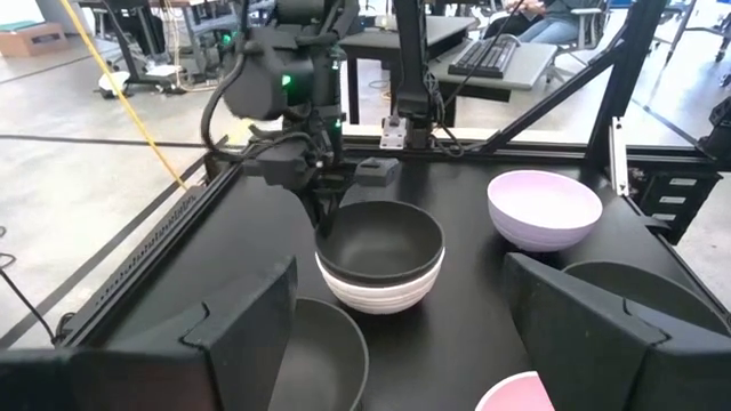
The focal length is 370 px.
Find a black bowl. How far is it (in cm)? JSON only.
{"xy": [379, 239], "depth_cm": 49.8}
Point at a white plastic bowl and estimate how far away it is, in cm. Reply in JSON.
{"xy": [374, 300], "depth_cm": 39.3}
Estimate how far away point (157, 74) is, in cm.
393.6
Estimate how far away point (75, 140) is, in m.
2.920
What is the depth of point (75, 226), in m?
1.989
